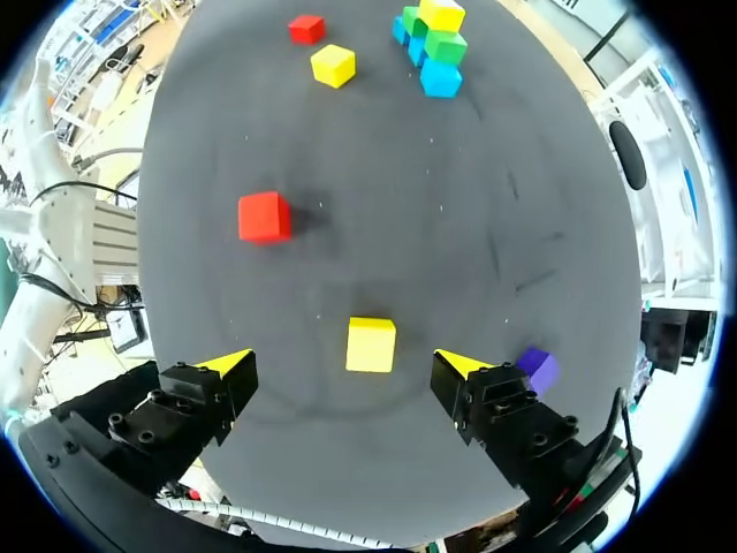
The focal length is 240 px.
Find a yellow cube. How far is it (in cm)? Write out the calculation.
Pixel: (372, 336)
Opposite edges: (348, 343), (393, 347)
Span in pixels = sqrt((393 - 348)**2 + (347 - 343)**2) = 45 px
Physical span ~ 2.8 cm
Depth = focal length * physical span / span in pixels = 240 * 2.8 / 45 = 14.9 cm
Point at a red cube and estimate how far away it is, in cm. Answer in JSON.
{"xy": [265, 224], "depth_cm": 15.3}
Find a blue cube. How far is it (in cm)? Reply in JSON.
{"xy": [441, 80], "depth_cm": 16.3}
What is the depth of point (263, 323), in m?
0.180
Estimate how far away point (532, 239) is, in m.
0.178
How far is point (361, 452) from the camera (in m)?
0.172
